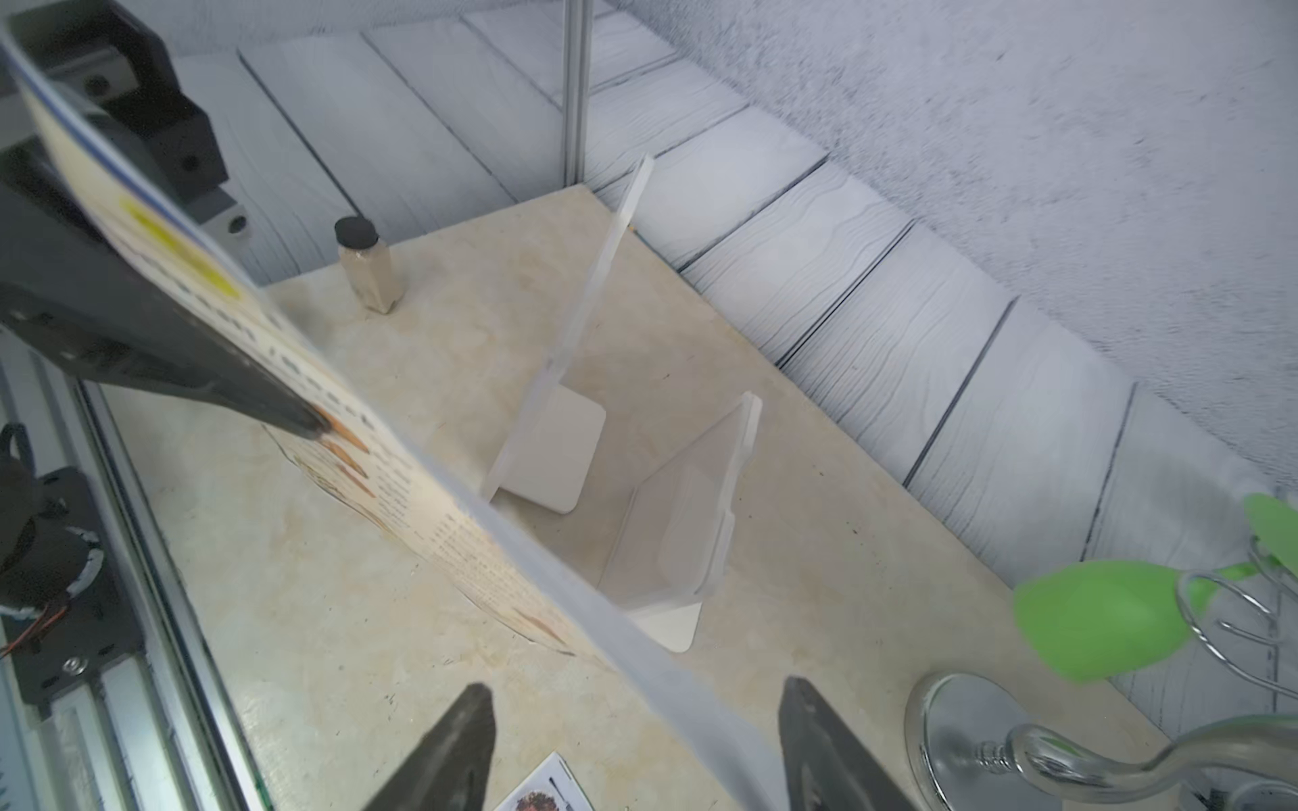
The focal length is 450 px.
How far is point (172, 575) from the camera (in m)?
0.417
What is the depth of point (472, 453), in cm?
51.0
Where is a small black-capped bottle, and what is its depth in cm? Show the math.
Location: (366, 271)
Edges: (345, 274), (390, 254)
Size in pixels = √((390 - 345)² + (274 - 254)²) = 49 px
True size ≈ 6.0 cm
Depth = focal length · true size / size in pixels = 450 · 6.0 / 49 = 55.1 cm
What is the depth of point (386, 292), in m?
0.572
